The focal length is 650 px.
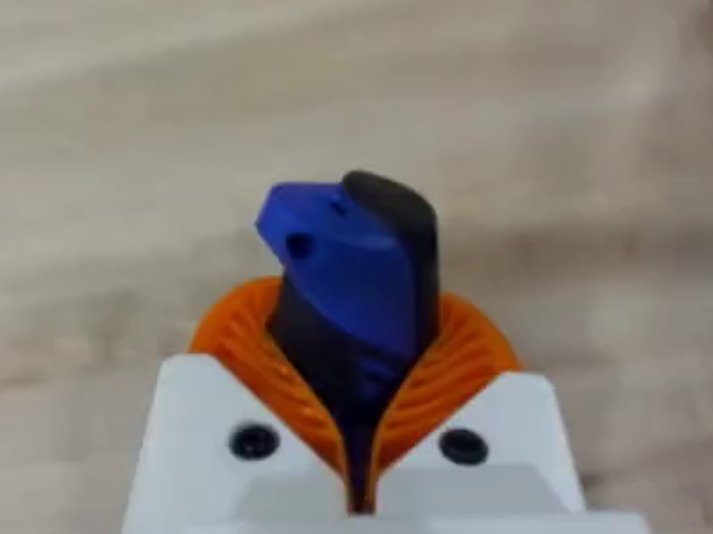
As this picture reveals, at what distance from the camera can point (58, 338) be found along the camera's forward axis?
0.386m

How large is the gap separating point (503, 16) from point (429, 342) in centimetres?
29.5

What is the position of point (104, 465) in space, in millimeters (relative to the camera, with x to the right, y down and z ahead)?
(-147, 116, 376)

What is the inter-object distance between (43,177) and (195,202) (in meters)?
0.097

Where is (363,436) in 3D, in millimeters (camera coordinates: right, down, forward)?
(2, 41, 158)

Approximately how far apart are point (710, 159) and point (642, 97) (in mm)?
52

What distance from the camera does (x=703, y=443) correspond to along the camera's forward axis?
360 millimetres

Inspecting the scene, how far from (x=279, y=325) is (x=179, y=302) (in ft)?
0.783

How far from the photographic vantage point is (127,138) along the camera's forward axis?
39.6 centimetres

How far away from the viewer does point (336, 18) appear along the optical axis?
0.396 m

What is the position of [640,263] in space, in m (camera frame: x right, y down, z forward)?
(0.160, -0.002, 0.373)

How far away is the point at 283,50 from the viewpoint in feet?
1.299

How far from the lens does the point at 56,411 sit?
381mm

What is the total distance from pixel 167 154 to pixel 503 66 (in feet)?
0.679

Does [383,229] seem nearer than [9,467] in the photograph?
Yes

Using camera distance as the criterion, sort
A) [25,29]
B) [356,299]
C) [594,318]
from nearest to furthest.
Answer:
[356,299] < [594,318] < [25,29]

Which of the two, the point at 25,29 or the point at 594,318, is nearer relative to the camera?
the point at 594,318

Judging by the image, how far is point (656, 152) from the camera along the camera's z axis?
1.244ft

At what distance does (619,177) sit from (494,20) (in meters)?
0.118

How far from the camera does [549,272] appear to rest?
0.375 m

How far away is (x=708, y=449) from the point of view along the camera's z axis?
1.180 ft

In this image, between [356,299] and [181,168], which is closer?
[356,299]

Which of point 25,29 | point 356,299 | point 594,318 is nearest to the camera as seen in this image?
point 356,299
